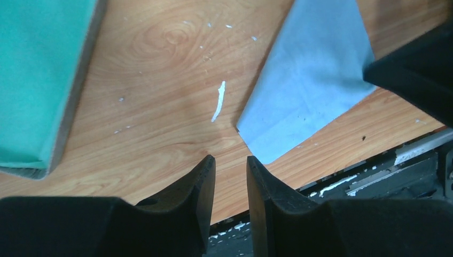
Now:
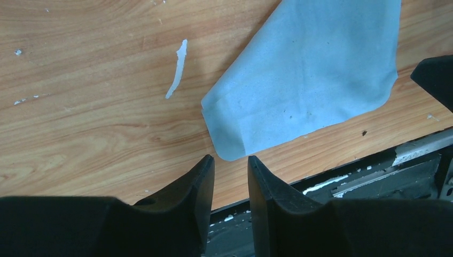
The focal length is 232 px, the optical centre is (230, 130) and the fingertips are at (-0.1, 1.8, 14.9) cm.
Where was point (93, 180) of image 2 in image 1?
[159, 186]
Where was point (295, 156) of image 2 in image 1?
[309, 160]
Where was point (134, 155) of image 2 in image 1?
[189, 165]
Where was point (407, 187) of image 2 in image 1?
[413, 184]
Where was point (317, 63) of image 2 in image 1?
[312, 76]
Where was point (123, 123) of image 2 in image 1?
[182, 142]
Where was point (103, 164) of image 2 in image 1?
[167, 173]
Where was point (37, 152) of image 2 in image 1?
[124, 166]
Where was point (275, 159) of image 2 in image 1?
[293, 163]
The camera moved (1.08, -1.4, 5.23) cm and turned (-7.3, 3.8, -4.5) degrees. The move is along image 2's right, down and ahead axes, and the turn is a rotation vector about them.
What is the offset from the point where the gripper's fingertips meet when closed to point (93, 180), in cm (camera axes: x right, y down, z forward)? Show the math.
Same point in image 1: (159, 186)
Lens distortion: small
Corrected for the turn = (159, 186) rotated by (7.3, -3.8, 4.5) degrees = (140, 150)
Parallax in x = 140 − 93 = 47 px
Pixels from centre = 140 − 230 = -90 px
Depth = (focal length × move right − pixels from centre × move ahead) / parallax = (232 × 1.08 − (-90) × 5.23) / 47 = (250.56 − (-470.7)) / 47 = 721.26 / 47 = 15.3 cm
Right of the camera ≈ -9.2 cm
Down from the camera ≈ 3.3 cm
From the fingertips = (right, down, depth) − fingertips = (-9.2, 3.3, 15.3) − (-0.1, 1.8, 14.9) = (-9.1, 1.5, 0.4) cm
Is that point where the fingertips would close? no
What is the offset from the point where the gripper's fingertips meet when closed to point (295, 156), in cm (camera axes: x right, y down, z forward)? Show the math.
Same point in image 1: (309, 160)
Lens distortion: small
Corrected for the turn = (309, 160) rotated by (7.3, -3.8, 4.5) degrees = (290, 135)
Parallax in y = 135 − 156 = -21 px
Pixels from centre = 135 − 130 = 5 px
Depth = (focal length × move down − pixels from centre × move ahead) / parallax = (232 × (-1.4) − 5 × 5.23) / (-21) = (-324.8 − 26.15) / (-21) = -350.95 / (-21) = 16.7 cm
Right of the camera = (x − centre x) × depth / focal length = (295 − 230) × 16.7 / 232 = 4.7 cm
Down from the camera = (y − centre y) × depth / focal length = (156 − 130) × 16.7 / 232 = 1.9 cm
From the fingertips = (right, down, depth) − fingertips = (4.7, 1.9, 16.7) − (-0.1, 1.8, 14.9) = (4.8, 0.1, 1.8) cm
Is that point where the fingertips would close? maybe
